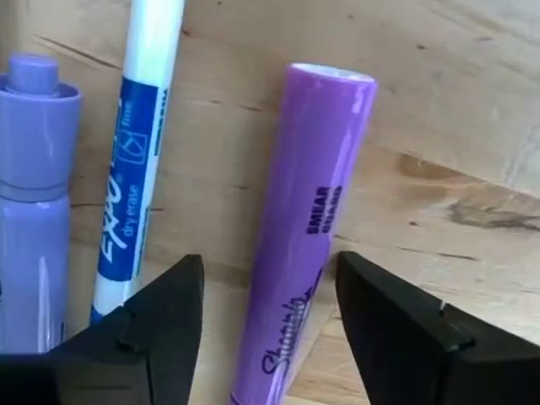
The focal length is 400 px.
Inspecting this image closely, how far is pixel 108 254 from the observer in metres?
0.09

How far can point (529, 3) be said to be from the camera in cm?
8.3

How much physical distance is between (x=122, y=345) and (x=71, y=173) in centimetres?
4.7

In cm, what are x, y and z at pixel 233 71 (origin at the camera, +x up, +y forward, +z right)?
(2.7, 8.1, -0.8)

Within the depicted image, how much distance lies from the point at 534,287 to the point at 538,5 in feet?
0.24

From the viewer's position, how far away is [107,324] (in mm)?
65

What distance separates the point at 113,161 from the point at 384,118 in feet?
0.19

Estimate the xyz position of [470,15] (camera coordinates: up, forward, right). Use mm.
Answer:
(37, 82, 39)

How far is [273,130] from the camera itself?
0.291ft

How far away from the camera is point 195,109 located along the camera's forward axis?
8.3 centimetres

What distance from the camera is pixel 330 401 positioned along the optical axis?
133mm

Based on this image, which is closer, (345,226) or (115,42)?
(115,42)

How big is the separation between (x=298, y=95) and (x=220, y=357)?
0.08m

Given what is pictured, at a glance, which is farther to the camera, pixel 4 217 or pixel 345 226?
pixel 345 226

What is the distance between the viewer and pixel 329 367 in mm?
126

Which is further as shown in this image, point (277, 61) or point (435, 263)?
point (435, 263)

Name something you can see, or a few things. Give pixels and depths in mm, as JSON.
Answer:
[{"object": "blue-and-white marker", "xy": [138, 139], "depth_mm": 79}, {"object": "purple marker", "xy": [303, 225], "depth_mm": 87}]

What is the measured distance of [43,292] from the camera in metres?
0.09
